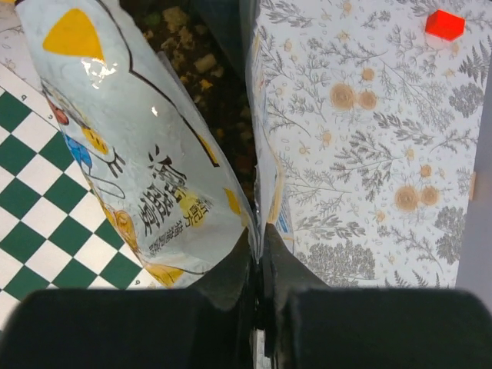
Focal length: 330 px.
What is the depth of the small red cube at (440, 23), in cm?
49.5
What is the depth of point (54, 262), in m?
0.399
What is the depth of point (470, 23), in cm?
54.4
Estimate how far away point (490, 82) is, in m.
0.551
